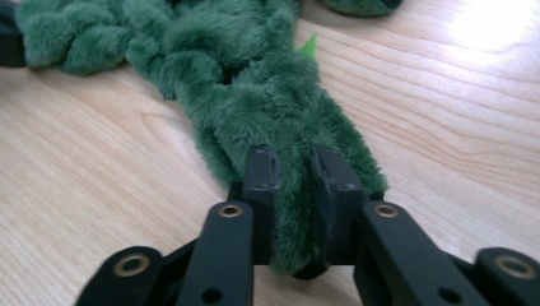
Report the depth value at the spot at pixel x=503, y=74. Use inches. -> 5in.
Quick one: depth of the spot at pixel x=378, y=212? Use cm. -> 7cm.
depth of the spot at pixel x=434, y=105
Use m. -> 0.13m.
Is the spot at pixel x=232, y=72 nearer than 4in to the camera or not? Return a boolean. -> False
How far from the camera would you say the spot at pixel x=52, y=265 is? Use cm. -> 12cm.
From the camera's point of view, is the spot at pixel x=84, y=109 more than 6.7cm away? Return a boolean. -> True
